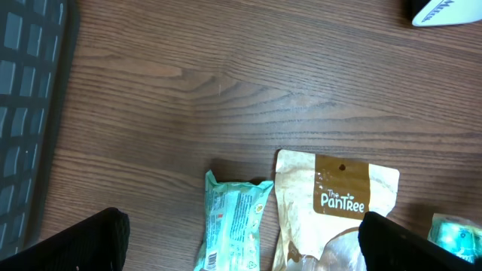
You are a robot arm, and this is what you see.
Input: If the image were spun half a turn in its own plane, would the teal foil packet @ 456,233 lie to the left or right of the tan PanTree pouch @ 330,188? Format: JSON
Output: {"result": "left"}
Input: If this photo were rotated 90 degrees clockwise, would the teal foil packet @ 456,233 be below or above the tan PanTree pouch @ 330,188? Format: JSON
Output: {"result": "below"}
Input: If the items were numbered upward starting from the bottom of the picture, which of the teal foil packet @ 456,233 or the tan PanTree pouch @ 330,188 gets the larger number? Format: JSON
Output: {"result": "the tan PanTree pouch"}
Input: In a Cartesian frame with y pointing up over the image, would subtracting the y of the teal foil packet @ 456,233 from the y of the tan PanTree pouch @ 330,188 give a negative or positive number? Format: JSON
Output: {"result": "positive"}
